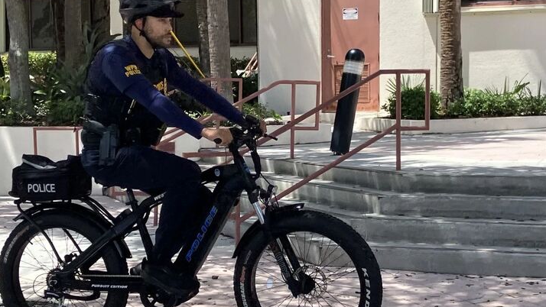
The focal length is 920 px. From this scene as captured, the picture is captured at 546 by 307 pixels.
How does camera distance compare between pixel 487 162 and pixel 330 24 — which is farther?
pixel 330 24

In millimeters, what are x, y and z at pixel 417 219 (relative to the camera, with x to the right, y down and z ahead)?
(1121, 514, 7123)

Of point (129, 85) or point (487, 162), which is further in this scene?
point (487, 162)

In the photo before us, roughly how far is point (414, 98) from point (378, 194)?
18.9ft

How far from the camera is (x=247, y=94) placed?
17.6 metres

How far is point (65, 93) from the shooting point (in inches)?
505

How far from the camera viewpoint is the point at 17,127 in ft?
37.5

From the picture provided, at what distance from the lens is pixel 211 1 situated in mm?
12288

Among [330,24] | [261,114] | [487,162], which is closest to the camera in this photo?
[487,162]

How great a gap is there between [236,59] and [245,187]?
14495 mm

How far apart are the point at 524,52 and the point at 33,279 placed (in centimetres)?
1027

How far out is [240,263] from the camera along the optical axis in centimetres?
501

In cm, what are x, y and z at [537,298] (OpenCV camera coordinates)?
(174, 96, 602)

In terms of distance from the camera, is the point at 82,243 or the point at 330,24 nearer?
the point at 82,243

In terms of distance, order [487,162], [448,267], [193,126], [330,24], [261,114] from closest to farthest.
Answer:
[193,126]
[448,267]
[487,162]
[261,114]
[330,24]

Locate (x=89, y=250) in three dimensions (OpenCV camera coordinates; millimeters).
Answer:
(-1034, 544, 5165)

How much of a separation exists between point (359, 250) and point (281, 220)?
1.48 ft

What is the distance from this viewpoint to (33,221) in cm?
523

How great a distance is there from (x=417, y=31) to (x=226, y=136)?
10.4m

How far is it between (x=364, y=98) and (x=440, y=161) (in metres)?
6.63

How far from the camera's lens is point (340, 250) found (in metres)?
4.79

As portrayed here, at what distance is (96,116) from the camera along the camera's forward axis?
5031 mm

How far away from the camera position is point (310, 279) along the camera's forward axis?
486 centimetres
